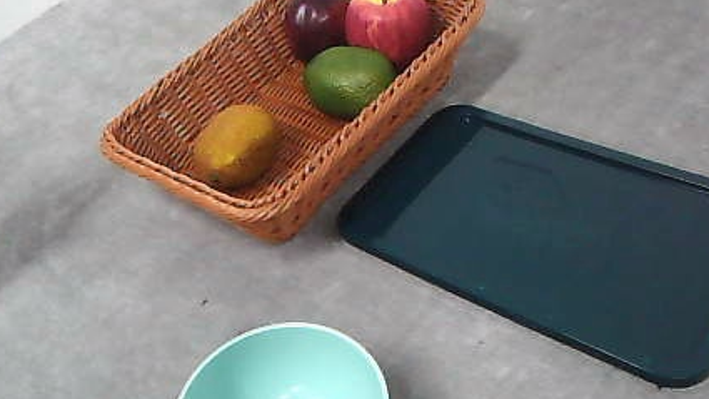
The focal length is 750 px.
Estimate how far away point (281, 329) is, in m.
0.44
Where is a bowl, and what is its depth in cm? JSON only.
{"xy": [292, 391], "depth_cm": 45.4}
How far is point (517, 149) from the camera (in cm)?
56.4
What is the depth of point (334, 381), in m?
0.45
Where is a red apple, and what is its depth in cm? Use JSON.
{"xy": [389, 17], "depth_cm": 58.5}
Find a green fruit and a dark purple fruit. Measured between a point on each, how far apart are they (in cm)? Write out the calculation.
Green fruit: pixel (344, 79), depth ~ 57.4 cm
Dark purple fruit: pixel (316, 17), depth ~ 61.9 cm
Offset in the image plane ~ 6.7 cm
Depth offset = 61.9 - 57.4 = 4.5 cm
Distance = sqrt(offset in the image plane**2 + depth offset**2) = sqrt(6.7**2 + 4.5**2) = 8.1 cm
